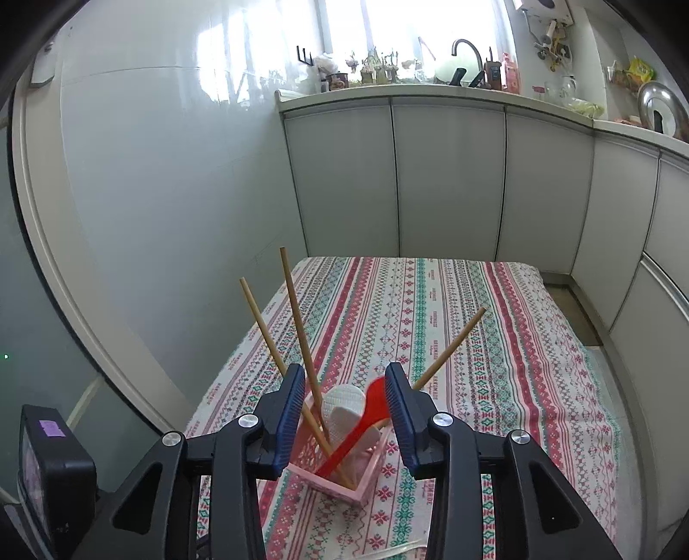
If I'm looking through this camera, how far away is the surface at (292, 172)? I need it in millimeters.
roughly 939 millimeters

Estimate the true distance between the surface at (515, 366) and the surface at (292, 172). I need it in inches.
roughly 38.5 inches

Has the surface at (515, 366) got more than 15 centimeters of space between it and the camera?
yes

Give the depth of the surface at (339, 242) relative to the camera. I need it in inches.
roughly 42.9 inches

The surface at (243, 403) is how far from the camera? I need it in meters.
roughly 0.335 meters

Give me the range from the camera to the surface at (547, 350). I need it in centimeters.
roughly 34.0 centimeters

